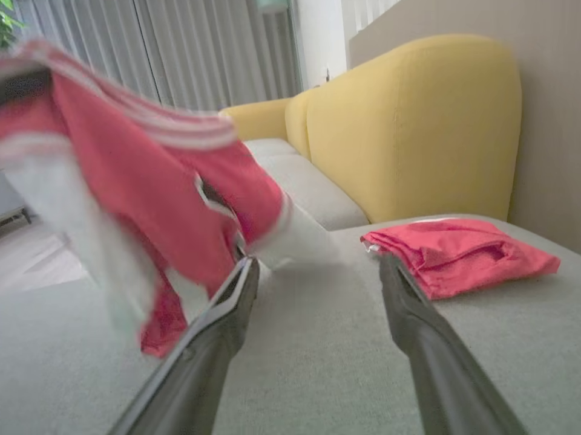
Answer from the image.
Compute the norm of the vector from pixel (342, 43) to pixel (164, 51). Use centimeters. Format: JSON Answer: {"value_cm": 242.3}
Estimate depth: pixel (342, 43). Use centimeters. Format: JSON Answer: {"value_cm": 180.4}
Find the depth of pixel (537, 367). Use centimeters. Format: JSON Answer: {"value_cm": 20.0}
